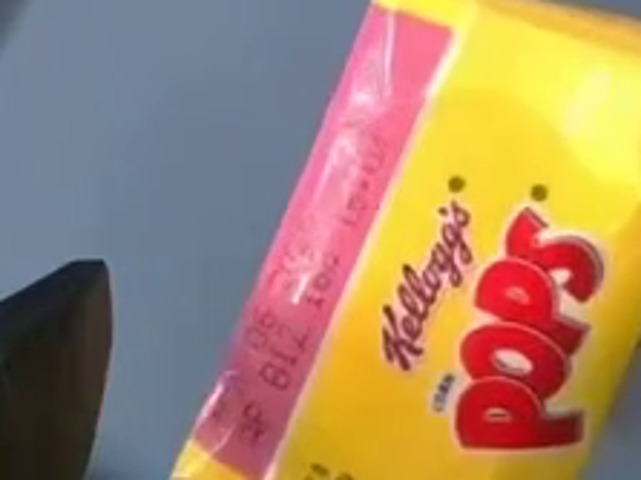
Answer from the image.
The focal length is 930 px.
depth check: the surface at (300, 35) beyond the surface at (475, 87)? (yes/no)
Yes.
What depth would a depth sensor at the camera report for the surface at (584, 205)?
90 mm.
Estimate how far from the lens the surface at (369, 423) is.
99 mm.
camera to the surface at (18, 357) distance pls
80 mm.
